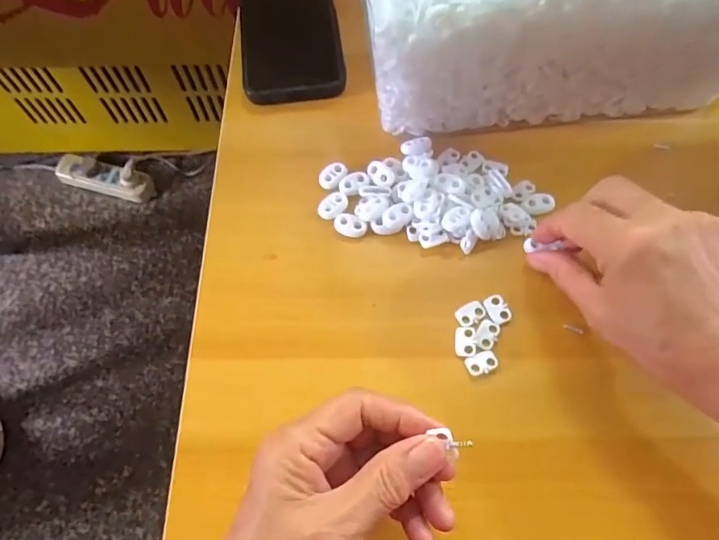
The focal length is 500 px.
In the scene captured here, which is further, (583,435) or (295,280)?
(295,280)

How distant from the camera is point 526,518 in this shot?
271 mm

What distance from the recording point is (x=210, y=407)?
29.8cm

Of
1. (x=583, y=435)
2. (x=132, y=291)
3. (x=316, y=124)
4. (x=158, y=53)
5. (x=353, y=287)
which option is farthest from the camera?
(x=132, y=291)

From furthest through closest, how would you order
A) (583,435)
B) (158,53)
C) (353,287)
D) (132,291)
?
(132,291) > (158,53) > (353,287) > (583,435)

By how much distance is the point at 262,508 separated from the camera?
0.216 m

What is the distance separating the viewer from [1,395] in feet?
2.697

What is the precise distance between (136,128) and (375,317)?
81.1 cm

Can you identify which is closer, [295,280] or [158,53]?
[295,280]

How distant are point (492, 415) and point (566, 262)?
0.101m

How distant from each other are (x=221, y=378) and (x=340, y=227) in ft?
0.409

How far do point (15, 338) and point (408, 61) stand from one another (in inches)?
34.42

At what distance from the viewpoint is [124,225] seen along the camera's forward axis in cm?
95.8

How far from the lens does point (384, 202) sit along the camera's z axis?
1.123 ft

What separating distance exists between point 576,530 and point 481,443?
6.4 cm

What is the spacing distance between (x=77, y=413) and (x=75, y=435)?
0.114 feet

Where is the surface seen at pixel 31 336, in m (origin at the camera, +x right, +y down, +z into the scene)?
(-0.568, 0.115, 0.863)

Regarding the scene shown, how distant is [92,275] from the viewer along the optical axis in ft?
2.998

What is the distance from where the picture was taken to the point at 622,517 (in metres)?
0.270

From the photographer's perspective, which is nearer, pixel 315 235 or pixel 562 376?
pixel 562 376

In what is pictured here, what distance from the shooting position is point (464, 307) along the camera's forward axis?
319 mm

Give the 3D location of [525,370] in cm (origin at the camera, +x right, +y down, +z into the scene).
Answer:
(10.1, 6.1, 30.3)

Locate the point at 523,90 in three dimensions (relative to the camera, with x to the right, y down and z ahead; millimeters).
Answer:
(110, -120, 335)
